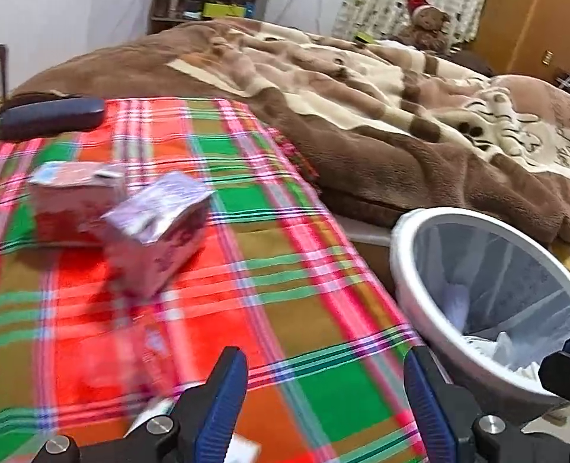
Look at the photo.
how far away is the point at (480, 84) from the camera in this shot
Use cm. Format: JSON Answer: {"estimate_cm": 102.2}
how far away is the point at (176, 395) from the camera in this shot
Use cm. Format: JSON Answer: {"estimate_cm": 17.1}
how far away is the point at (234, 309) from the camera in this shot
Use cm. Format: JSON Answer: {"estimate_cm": 22.6}
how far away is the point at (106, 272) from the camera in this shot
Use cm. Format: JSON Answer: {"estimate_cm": 22.7}
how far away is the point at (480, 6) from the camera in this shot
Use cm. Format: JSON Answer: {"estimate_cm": 192.8}
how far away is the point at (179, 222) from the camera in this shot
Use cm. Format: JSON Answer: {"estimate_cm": 21.2}
